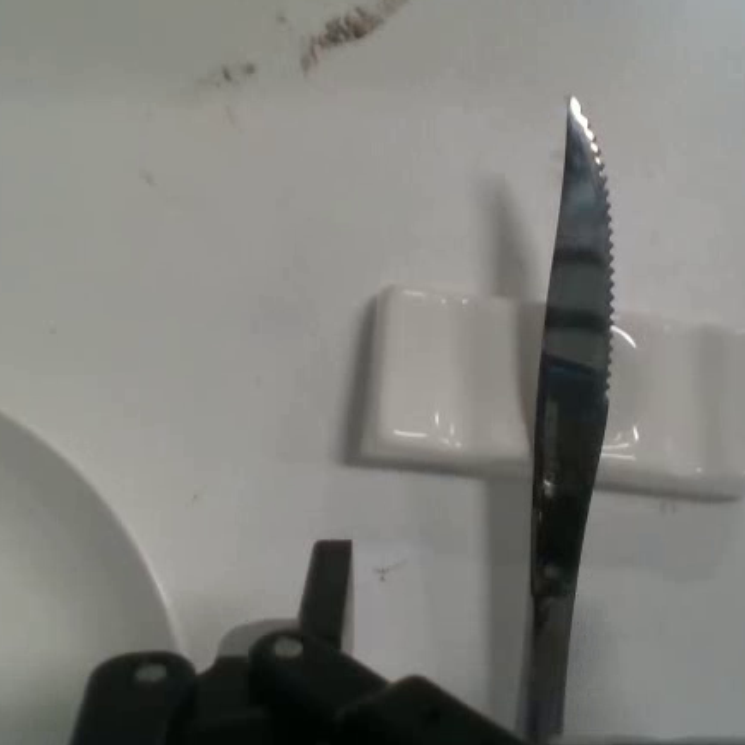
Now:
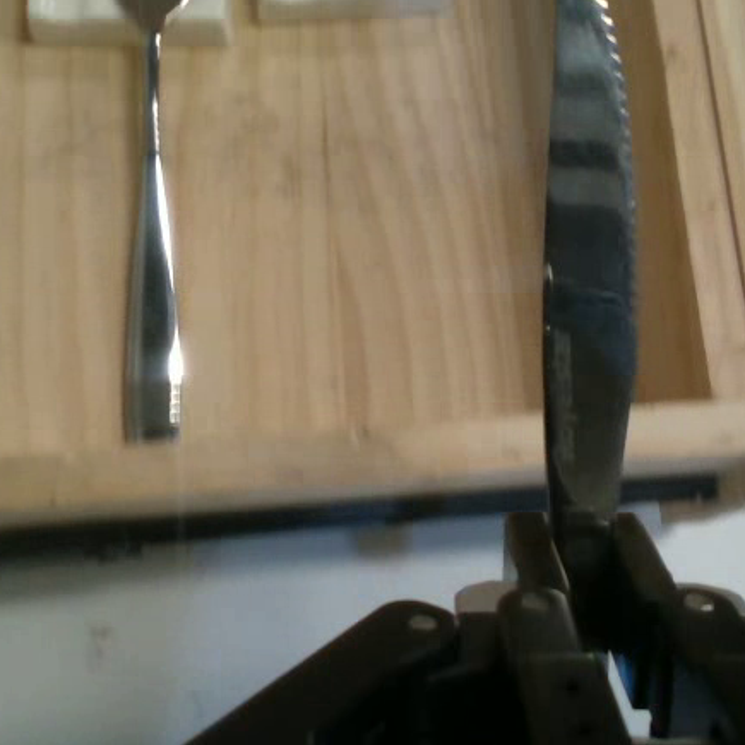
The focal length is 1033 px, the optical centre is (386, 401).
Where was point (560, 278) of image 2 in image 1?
moved
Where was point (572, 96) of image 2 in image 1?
moved
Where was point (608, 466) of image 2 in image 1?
moved
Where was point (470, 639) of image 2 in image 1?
on the gripper
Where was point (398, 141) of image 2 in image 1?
out of view
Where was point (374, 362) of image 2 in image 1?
out of view
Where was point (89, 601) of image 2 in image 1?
out of view
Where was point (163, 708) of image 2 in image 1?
out of view
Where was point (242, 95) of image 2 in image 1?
out of view
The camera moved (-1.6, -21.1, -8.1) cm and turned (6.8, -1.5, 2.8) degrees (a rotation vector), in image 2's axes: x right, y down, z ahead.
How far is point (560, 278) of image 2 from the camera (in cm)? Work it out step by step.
In image 1: it moved, so can't triangulate
Depth ≈ 16.8 cm
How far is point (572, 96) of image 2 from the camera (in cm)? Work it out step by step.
In image 1: it moved, so can't triangulate
Depth ≈ 16.4 cm
